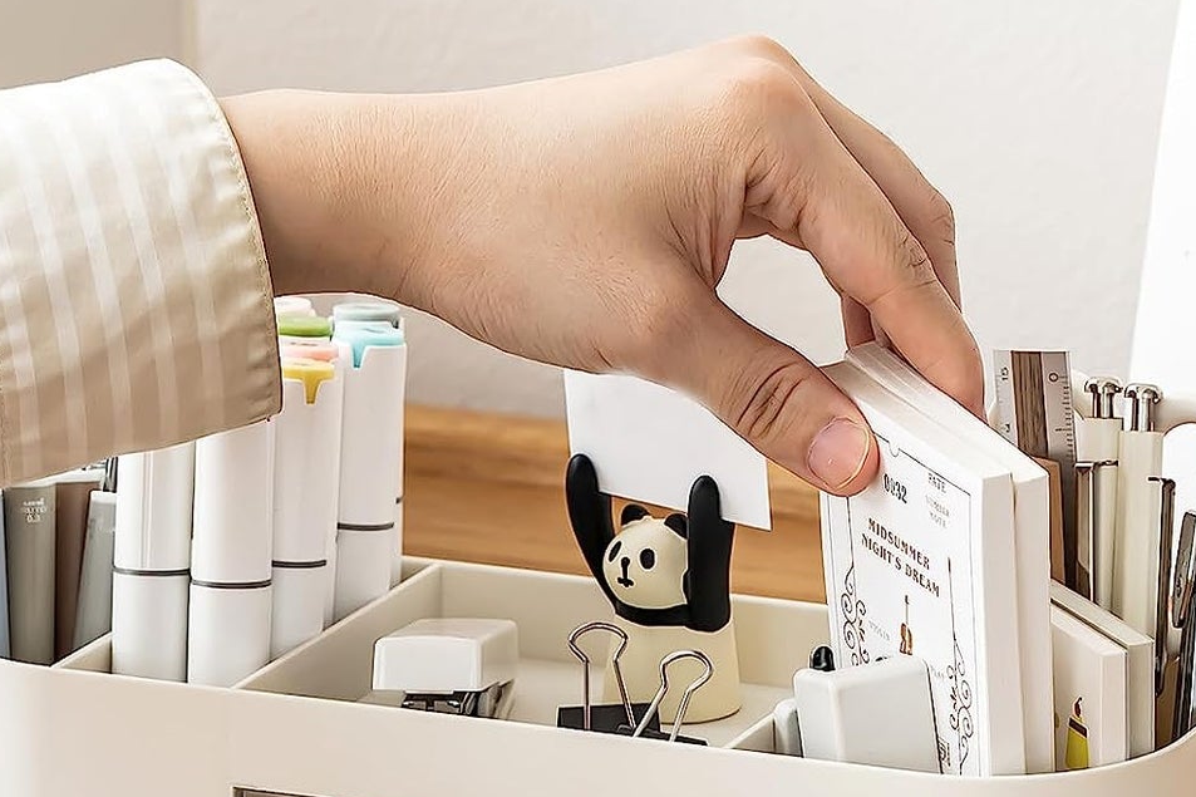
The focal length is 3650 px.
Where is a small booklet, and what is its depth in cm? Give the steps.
Position in the image: (948, 569)
Endpoints: (882, 347), (1007, 772)
Size in the image = √((1007 − 882)² + (772 − 347)²) = 443 px
Actual size ≈ 8.5 cm
Distance from the camera = focal length × actual size ÷ size in the image = 3650 × 8.5 ÷ 443 = 70.0 cm
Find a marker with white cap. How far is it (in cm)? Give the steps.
Position in the image: (370, 461)
Endpoints: (355, 610), (370, 305)
Size in the image = √((370 − 355)² + (610 − 305)²) = 305 px
Actual size ≈ 6.7 cm
Distance from the camera = focal length × actual size ÷ size in the image = 3650 × 6.7 ÷ 305 = 80.2 cm
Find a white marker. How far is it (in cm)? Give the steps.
Position in the image: (306, 493)
Endpoints: (295, 647), (328, 342)
Size in the image = √((328 − 295)² + (647 − 342)²) = 307 px
Actual size ≈ 6.5 cm
Distance from the camera = focal length × actual size ÷ size in the image = 3650 × 6.5 ÷ 307 = 77.3 cm
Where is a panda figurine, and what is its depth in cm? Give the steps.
Position in the image: (664, 585)
Endpoints: (585, 454), (726, 717)
Size in the image = √((726 − 585)² + (717 − 454)²) = 298 px
Actual size ≈ 6.5 cm
Distance from the camera = focal length × actual size ÷ size in the image = 3650 × 6.5 ÷ 298 = 79.6 cm
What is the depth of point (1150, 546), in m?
0.728
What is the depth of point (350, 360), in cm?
78.5
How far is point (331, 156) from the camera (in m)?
0.744
